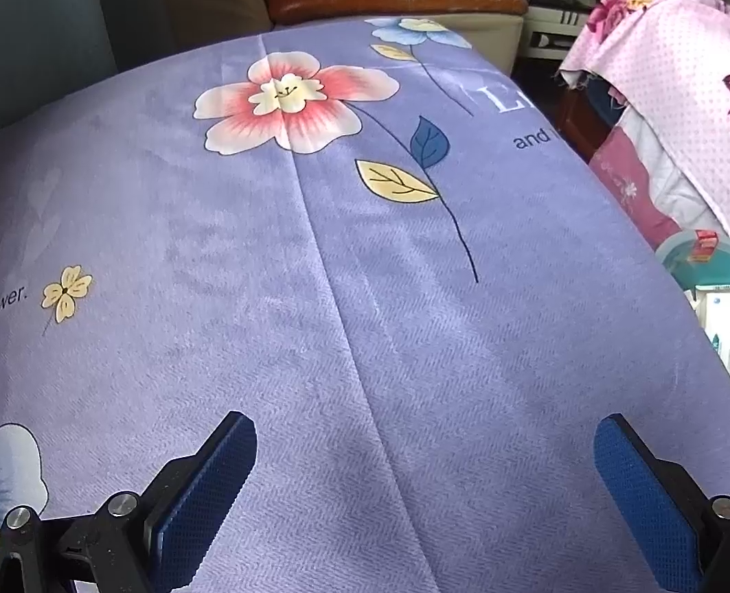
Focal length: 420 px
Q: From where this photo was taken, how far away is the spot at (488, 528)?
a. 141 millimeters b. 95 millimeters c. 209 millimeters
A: a. 141 millimeters
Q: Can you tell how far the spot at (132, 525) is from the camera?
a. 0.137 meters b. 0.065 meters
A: b. 0.065 meters
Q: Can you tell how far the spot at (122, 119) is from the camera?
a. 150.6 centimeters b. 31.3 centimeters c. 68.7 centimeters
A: b. 31.3 centimeters
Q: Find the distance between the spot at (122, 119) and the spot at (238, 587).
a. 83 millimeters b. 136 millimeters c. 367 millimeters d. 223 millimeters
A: c. 367 millimeters
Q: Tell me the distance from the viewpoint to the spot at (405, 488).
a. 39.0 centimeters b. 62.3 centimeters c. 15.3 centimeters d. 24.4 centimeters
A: c. 15.3 centimeters
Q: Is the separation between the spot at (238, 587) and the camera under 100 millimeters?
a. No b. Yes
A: a. No
